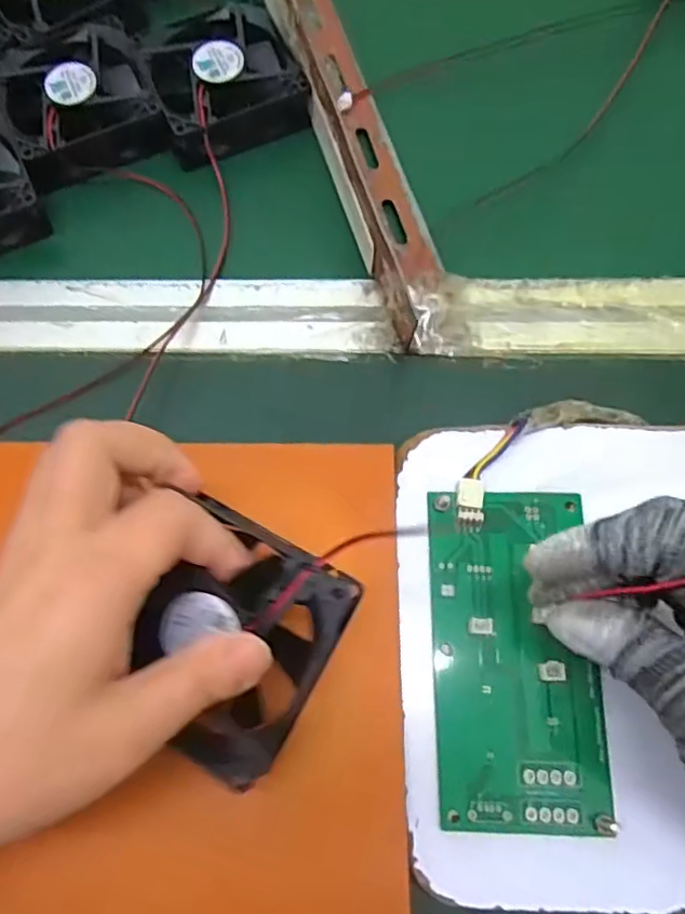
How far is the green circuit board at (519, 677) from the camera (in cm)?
26.2
